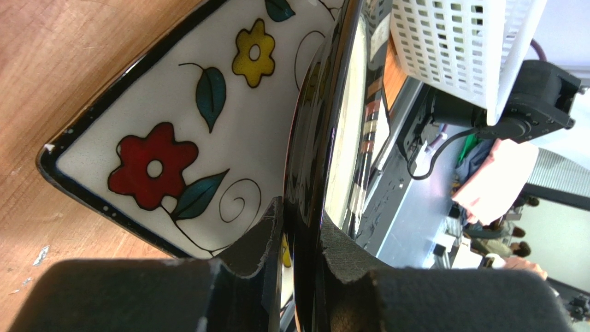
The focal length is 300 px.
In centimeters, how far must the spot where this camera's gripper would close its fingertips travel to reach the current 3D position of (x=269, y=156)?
5.9

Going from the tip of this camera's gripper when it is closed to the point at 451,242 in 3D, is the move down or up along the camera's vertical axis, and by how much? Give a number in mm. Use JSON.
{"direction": "down", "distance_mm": 194}

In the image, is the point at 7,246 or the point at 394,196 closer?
the point at 7,246

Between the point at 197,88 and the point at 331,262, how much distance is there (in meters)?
0.11

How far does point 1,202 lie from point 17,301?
0.142ft

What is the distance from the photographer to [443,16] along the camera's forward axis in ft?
0.71

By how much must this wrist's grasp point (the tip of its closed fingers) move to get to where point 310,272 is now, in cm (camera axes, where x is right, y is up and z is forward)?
(0.5, -1.7, -4.5)

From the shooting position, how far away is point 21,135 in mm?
108

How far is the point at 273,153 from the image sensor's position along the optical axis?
20.0 centimetres

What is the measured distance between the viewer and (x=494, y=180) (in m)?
0.70

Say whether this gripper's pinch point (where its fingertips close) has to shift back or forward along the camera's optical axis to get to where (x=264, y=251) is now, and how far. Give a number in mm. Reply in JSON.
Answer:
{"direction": "back", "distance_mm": 67}

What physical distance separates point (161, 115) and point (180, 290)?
117 millimetres

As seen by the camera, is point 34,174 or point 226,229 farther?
point 226,229

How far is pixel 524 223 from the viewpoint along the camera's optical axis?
13.887 feet

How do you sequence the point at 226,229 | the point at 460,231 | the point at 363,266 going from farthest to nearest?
1. the point at 460,231
2. the point at 226,229
3. the point at 363,266

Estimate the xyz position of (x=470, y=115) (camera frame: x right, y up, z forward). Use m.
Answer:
(0.218, 0.068, 0.378)

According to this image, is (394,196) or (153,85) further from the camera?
(394,196)

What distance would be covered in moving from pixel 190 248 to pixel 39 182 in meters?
0.07

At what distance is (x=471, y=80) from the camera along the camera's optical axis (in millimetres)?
257

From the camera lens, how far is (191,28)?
128mm

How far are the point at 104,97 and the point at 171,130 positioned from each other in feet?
0.11

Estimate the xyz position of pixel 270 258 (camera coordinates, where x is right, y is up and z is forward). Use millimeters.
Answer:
(-7, -23, 78)

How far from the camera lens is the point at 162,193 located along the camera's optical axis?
0.462 feet

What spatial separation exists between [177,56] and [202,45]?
0.01 m

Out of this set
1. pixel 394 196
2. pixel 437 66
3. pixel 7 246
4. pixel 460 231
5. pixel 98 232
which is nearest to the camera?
pixel 7 246

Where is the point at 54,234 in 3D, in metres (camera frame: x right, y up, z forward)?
(-0.103, -0.027, 0.124)

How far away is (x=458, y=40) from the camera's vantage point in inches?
8.92
